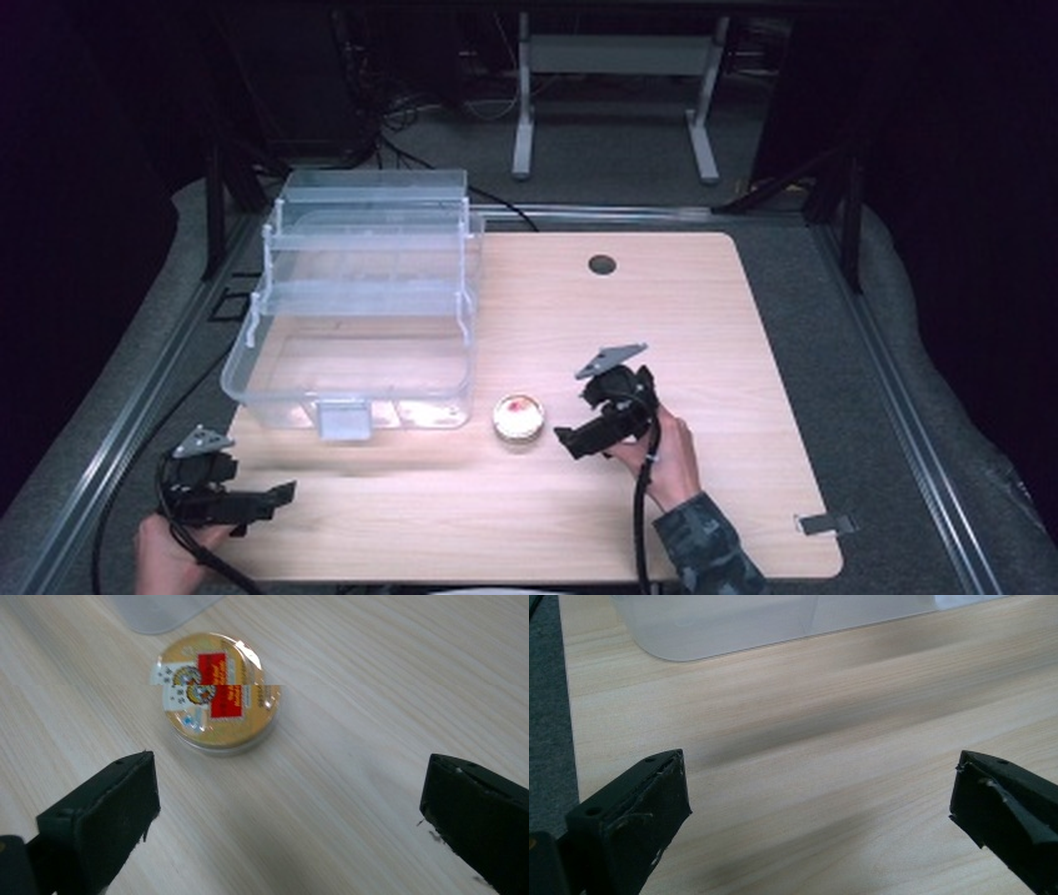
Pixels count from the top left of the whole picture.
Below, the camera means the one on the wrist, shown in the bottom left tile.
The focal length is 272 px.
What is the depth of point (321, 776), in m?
0.168
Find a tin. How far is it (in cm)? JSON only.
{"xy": [216, 700], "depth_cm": 16.2}
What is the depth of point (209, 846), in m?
0.153
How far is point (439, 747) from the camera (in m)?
0.175
